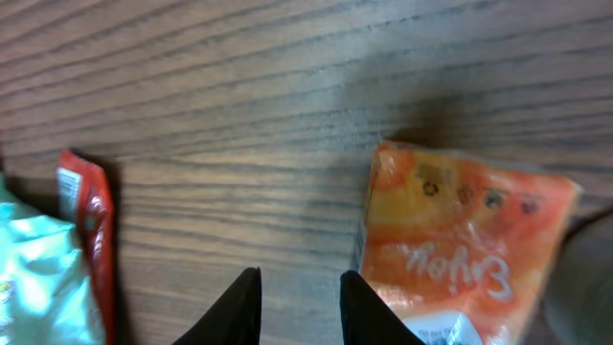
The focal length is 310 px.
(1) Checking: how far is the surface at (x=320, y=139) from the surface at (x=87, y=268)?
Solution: about 12.5 cm
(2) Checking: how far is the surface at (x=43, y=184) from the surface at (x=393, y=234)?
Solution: about 18.0 cm
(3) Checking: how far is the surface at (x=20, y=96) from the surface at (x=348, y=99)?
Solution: about 16.2 cm
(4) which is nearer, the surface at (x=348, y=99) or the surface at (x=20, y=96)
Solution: the surface at (x=348, y=99)
